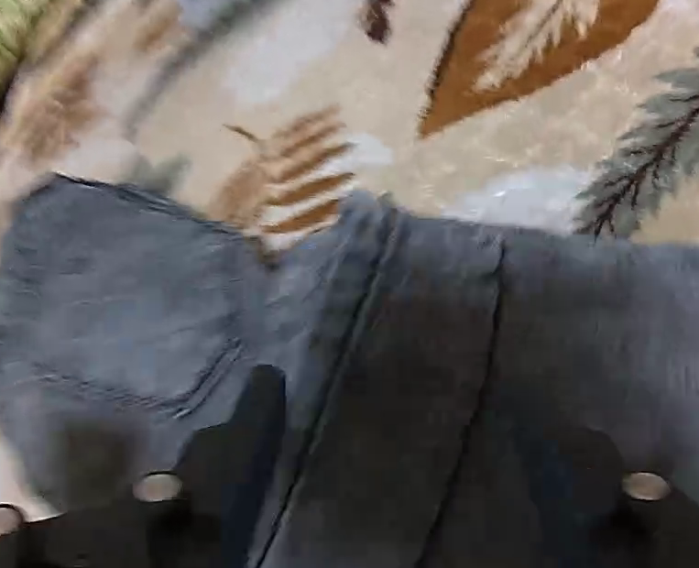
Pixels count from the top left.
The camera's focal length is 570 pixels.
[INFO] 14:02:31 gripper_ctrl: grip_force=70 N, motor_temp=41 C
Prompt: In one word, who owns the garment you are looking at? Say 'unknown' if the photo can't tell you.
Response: Unknown

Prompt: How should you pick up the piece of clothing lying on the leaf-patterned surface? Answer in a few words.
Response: Pinch a fold and lift gently

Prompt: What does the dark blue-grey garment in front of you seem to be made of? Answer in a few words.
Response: Denim or similar fabric

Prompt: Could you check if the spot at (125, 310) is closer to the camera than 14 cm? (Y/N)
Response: N

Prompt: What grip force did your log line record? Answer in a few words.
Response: 70 N

